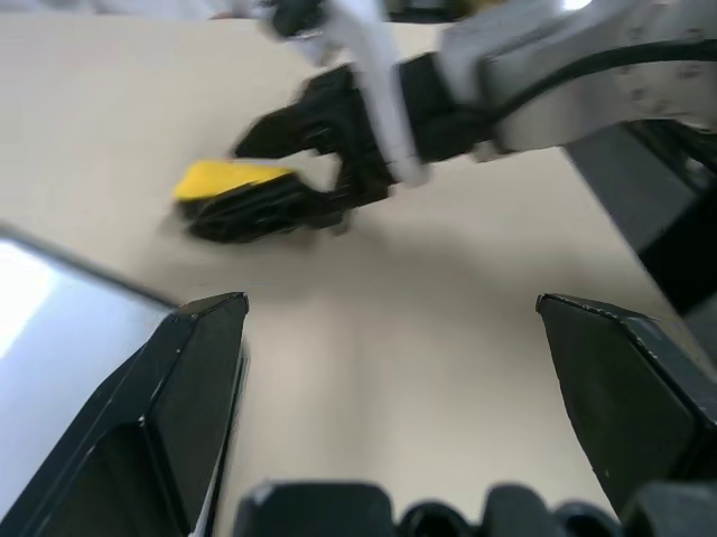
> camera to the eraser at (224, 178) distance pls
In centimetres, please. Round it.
23
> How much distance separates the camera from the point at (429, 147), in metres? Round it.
0.19
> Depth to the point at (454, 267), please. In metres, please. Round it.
0.23
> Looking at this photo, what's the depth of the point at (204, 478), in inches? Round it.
3
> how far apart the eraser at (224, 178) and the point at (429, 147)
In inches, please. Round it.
4
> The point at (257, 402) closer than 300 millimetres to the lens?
Yes.
